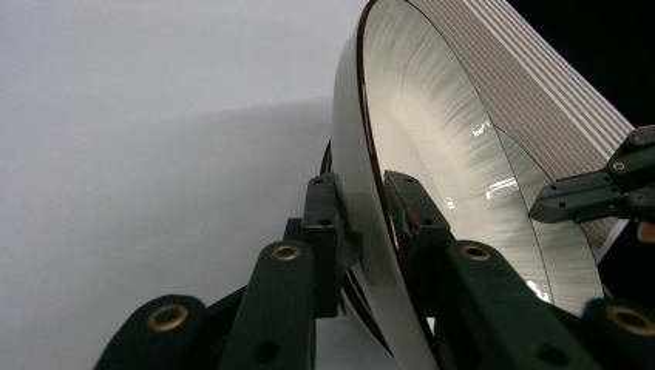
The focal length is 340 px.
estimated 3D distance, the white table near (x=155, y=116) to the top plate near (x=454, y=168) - 0.175 metres
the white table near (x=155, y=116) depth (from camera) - 0.183 metres
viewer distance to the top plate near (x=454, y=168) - 0.204 metres
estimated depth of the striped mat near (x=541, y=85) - 0.417 metres
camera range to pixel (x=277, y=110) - 0.221 metres
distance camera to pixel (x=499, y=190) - 0.208 metres
